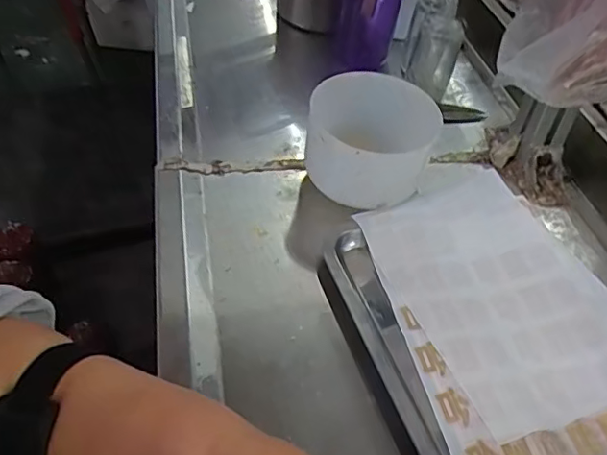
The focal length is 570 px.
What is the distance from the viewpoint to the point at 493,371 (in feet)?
1.430

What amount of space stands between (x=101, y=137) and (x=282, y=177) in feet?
3.298

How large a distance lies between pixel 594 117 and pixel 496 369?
0.319 meters

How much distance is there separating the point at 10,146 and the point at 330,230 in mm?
1240

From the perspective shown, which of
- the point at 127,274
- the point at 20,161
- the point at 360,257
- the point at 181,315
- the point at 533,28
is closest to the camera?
the point at 533,28

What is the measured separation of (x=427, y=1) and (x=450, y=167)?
0.201 metres

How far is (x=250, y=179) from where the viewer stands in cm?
56.7

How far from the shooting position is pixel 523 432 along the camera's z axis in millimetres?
401

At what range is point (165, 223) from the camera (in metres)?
0.508

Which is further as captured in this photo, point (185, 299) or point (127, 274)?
point (127, 274)

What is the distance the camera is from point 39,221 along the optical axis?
4.000ft

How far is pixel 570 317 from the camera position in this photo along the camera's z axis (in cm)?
46.5

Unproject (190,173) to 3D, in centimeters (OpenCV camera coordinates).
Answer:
(-11.0, -5.3, 55.4)

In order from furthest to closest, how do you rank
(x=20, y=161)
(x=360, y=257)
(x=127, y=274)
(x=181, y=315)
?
(x=20, y=161)
(x=127, y=274)
(x=360, y=257)
(x=181, y=315)

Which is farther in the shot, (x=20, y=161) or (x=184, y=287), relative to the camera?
(x=20, y=161)

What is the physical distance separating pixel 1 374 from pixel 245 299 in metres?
0.199

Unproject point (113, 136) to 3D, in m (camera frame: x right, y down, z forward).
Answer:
(-0.473, -0.226, 1.423)

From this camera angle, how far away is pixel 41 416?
290 mm

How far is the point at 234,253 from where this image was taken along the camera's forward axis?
493mm

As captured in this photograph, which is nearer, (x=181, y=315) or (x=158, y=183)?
(x=181, y=315)

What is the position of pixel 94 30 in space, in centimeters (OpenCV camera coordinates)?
(-69.8, -65.9, 190.8)

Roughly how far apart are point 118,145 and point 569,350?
47.82 inches

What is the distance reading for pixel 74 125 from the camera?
1.450m
